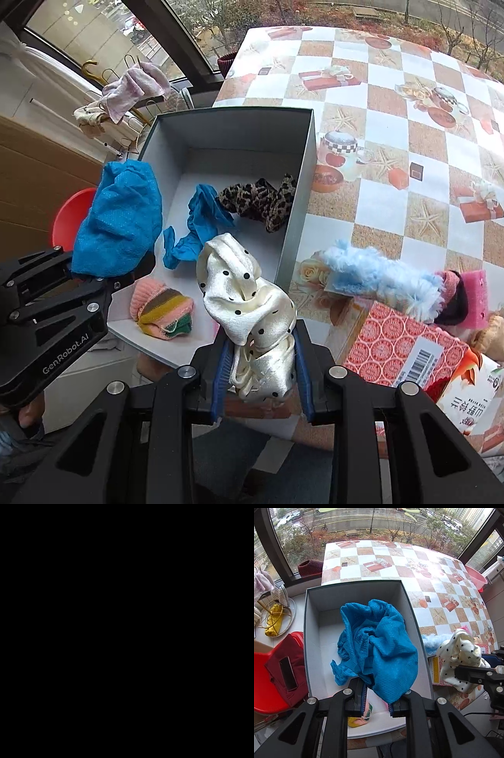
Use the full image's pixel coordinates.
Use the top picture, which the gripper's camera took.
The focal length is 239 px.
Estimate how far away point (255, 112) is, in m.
0.226
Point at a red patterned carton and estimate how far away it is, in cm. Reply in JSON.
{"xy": [395, 344], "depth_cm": 11.8}
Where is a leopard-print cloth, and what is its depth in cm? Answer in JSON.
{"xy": [260, 202], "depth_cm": 24.5}
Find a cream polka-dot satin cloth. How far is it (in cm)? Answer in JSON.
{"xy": [248, 294], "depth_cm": 9.6}
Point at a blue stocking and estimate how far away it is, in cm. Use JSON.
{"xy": [198, 229], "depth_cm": 28.3}
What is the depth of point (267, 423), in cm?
26.8
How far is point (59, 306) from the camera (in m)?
0.093
